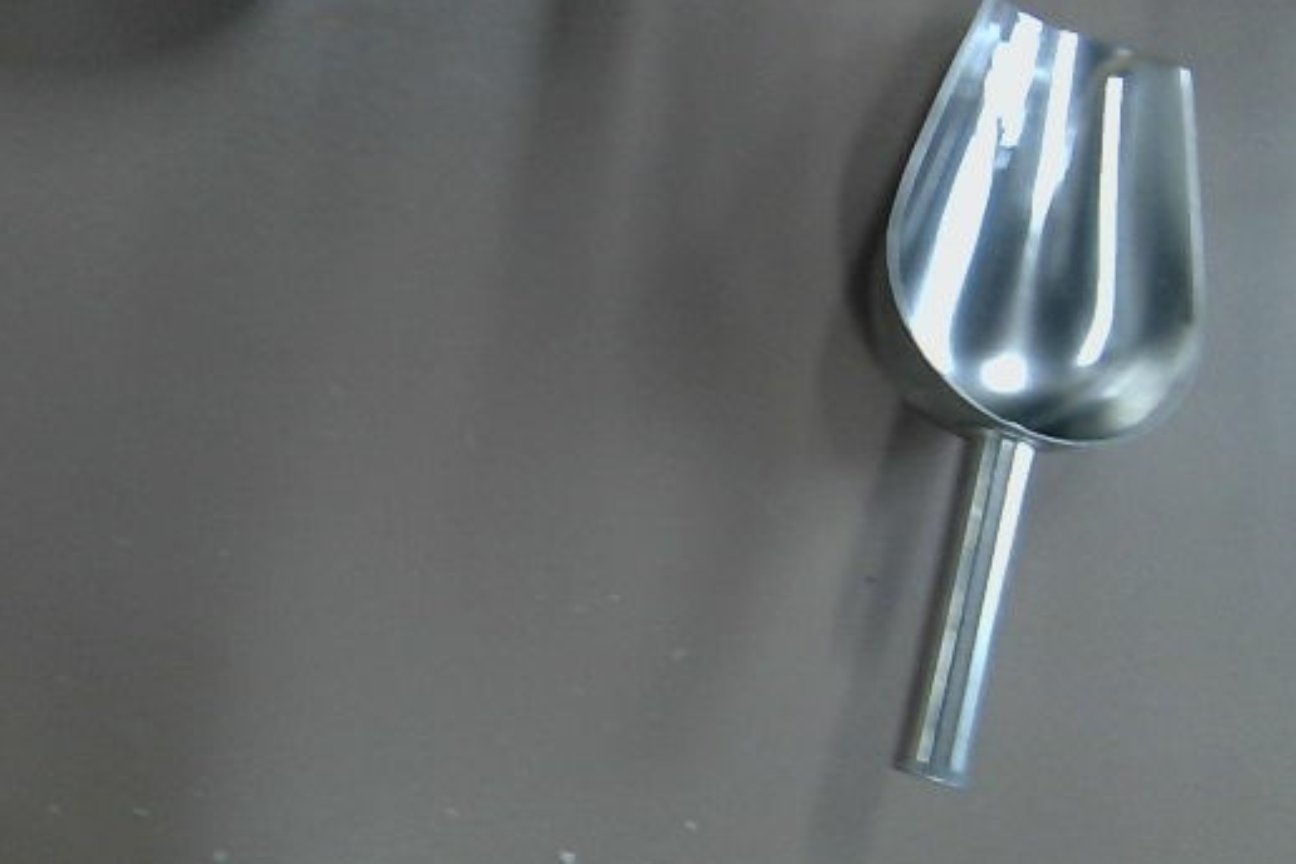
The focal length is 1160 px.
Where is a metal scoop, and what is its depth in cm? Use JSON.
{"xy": [1036, 320], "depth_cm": 33.5}
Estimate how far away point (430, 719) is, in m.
0.33
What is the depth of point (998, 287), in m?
0.34
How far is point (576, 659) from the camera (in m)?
0.33
